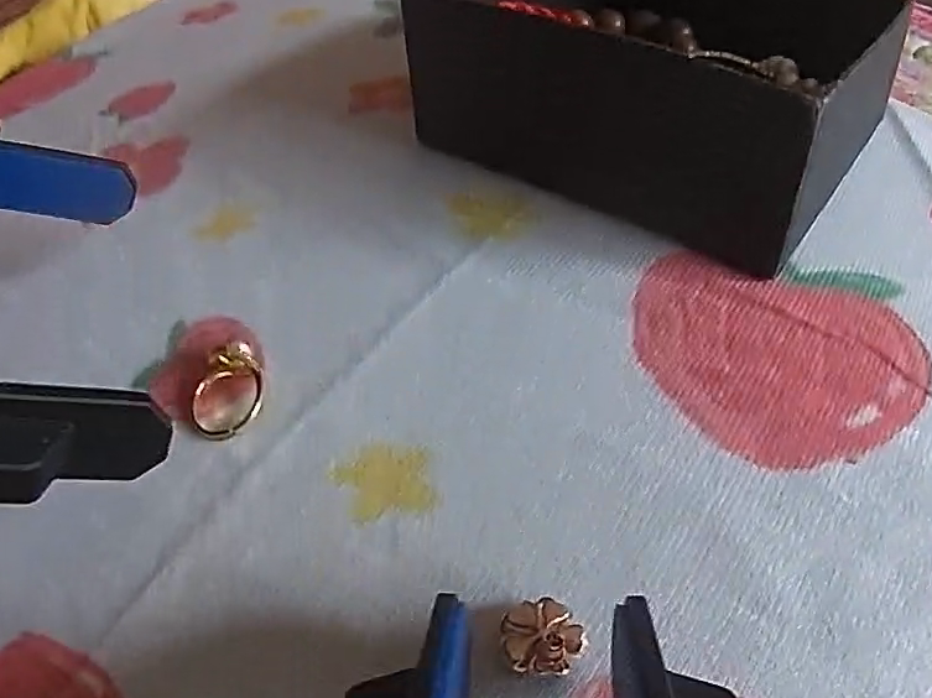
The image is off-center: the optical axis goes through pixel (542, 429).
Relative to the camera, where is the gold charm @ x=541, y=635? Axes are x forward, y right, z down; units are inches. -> 5.1, 0.0, 1.4
